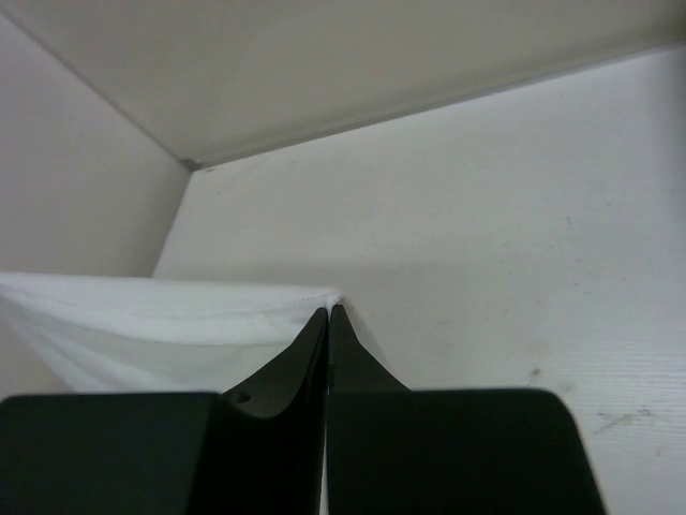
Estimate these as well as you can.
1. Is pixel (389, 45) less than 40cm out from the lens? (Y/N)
N
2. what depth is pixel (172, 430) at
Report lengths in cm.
3.2cm
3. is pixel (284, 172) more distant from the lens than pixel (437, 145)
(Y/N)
Y
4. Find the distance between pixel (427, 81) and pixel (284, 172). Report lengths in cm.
30.4cm
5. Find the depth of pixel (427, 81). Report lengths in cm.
68.1cm
